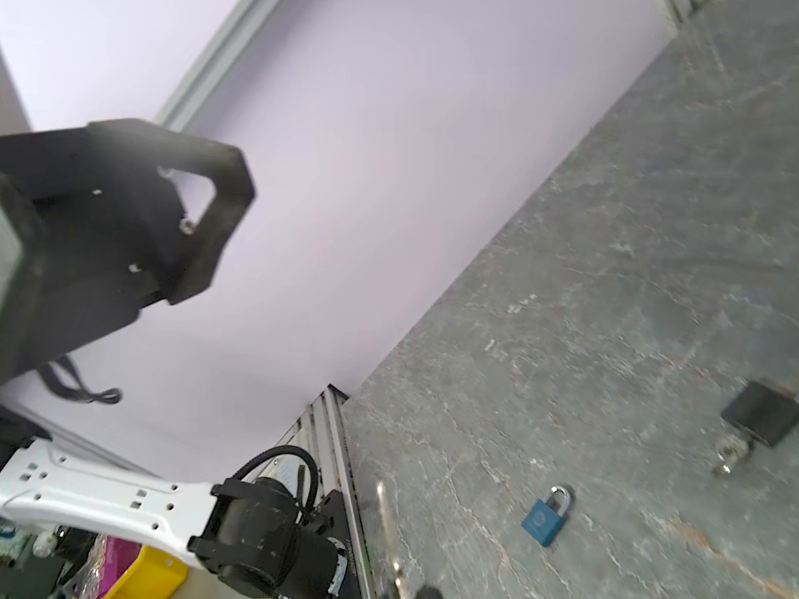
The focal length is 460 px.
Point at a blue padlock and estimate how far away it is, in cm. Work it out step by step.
Position in the image: (543, 524)
Edges: (534, 537), (566, 487)
Span in pixels = √((566 − 534)² + (537 − 487)²) = 59 px
True span ≈ 4.5 cm
Depth = focal length × true span / span in pixels = 460 × 4.5 / 59 = 35.1 cm
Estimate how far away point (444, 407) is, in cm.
52.2
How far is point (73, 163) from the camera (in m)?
0.17
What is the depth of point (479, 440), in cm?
45.3
